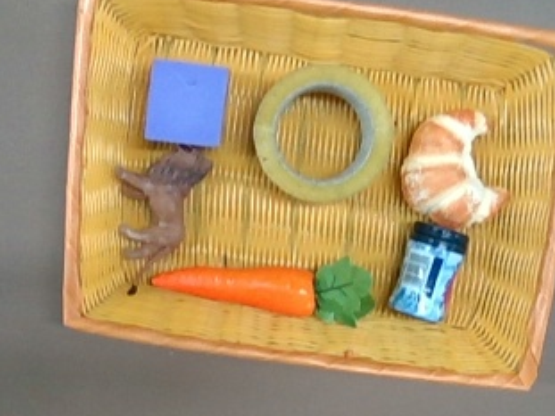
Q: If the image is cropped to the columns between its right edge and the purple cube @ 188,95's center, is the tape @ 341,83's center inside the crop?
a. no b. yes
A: b. yes
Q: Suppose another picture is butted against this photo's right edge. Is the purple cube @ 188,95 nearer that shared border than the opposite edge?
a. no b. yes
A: a. no
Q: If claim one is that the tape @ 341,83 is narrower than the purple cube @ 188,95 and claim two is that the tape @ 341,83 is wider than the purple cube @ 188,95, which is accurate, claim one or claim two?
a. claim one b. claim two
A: b. claim two
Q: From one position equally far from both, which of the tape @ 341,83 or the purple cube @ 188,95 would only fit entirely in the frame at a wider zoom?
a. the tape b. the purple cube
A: a. the tape
